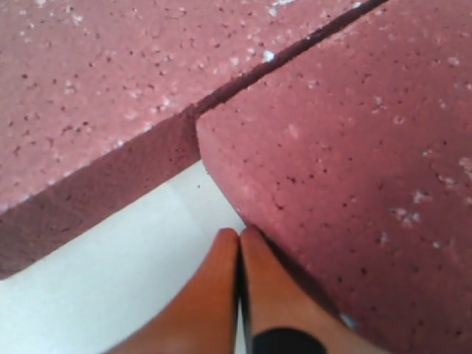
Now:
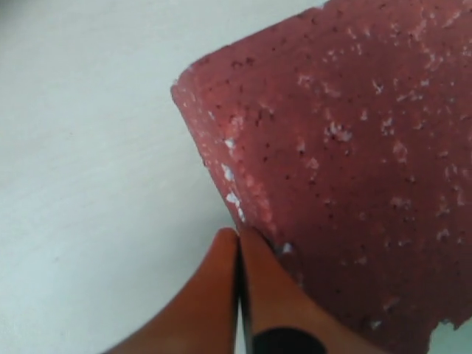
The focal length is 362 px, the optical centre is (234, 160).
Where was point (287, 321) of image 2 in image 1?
on the gripper
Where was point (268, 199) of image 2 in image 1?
moved
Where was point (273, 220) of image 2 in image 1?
moved
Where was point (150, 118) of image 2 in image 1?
out of view
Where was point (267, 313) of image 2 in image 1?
on the gripper
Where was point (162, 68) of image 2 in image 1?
out of view
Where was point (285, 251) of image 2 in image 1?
moved
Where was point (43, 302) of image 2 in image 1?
out of view
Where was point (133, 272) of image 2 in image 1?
out of view
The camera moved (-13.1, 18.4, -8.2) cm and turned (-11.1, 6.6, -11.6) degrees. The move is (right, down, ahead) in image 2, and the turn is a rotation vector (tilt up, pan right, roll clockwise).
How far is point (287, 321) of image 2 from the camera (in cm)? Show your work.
In image 1: it moves with the camera, so can't triangulate
Depth ≈ 6.7 cm
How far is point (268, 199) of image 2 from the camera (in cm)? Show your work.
In image 1: it moved, so can't triangulate
Depth ≈ 10.3 cm
